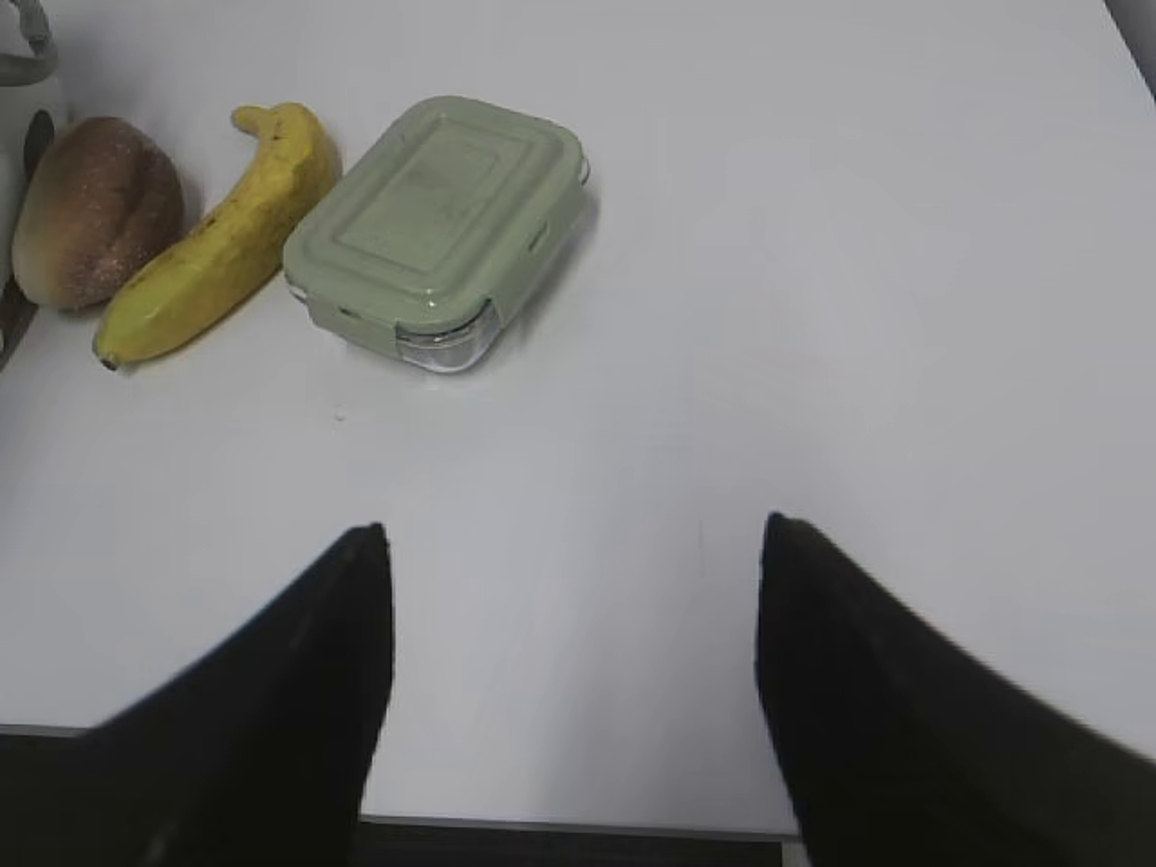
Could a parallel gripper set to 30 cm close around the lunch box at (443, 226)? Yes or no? yes
